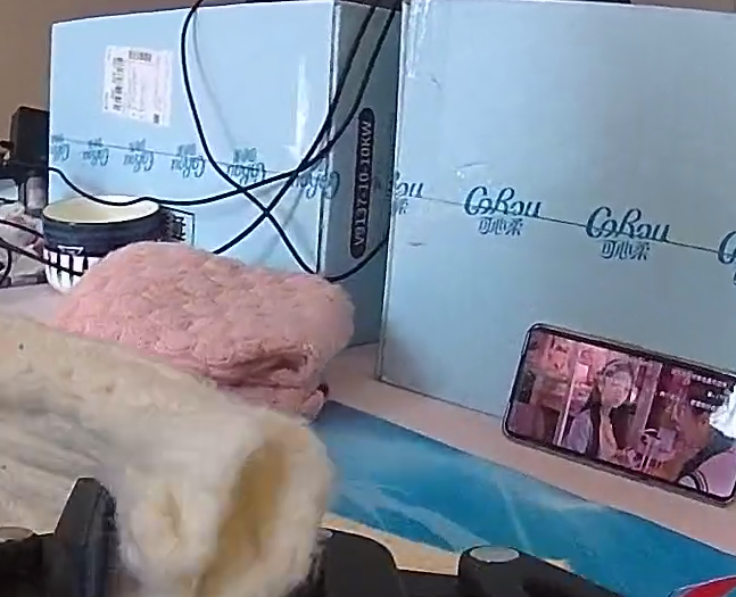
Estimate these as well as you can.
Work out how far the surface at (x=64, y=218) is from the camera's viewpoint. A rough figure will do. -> Around 77 cm.
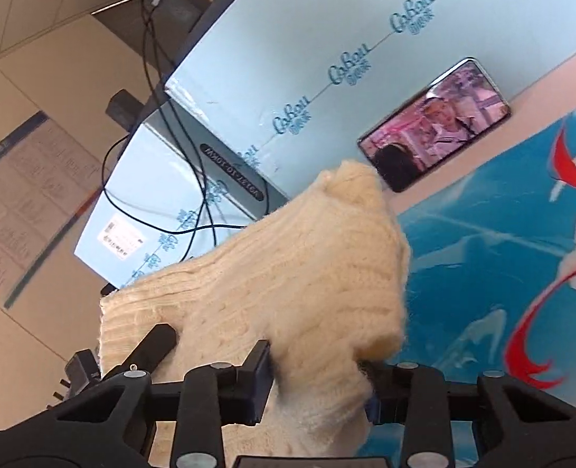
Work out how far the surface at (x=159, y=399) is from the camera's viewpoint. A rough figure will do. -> Around 9 cm.
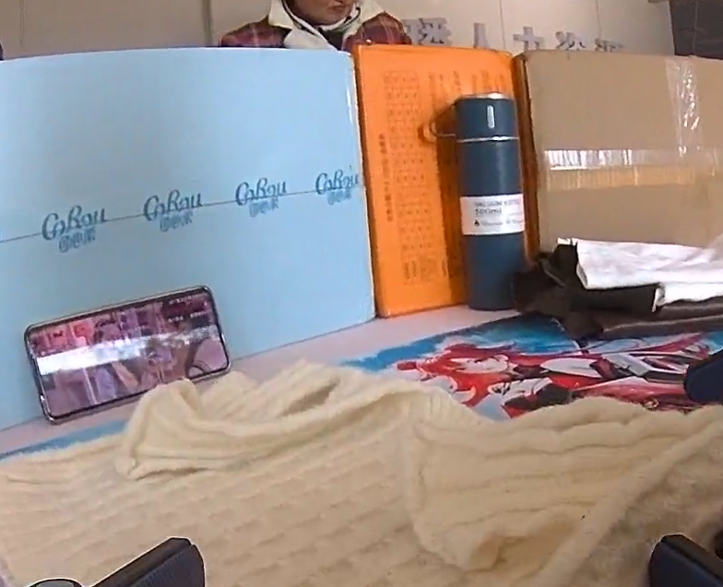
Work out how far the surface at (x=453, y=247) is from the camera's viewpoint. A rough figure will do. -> Around 75 cm.
